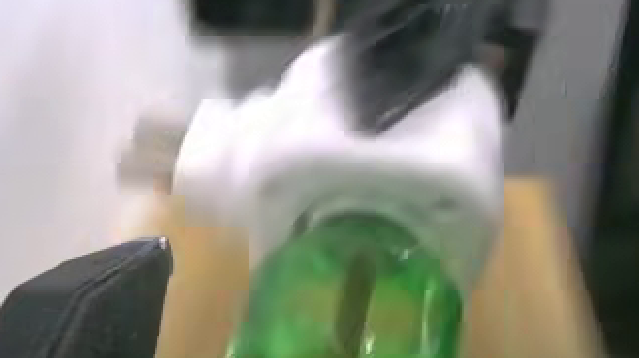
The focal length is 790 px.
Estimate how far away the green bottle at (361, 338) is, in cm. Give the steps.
True span ≈ 3.5 cm
Endpoints: (238, 332), (456, 344)
Span in the image = √((456 − 238)² + (344 − 332)²) = 218 px
Depth = focal length × true span / span in the image = 790 × 3.5 / 218 = 12.7 cm
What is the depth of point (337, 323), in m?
0.123
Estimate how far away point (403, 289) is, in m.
0.129
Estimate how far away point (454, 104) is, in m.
0.148
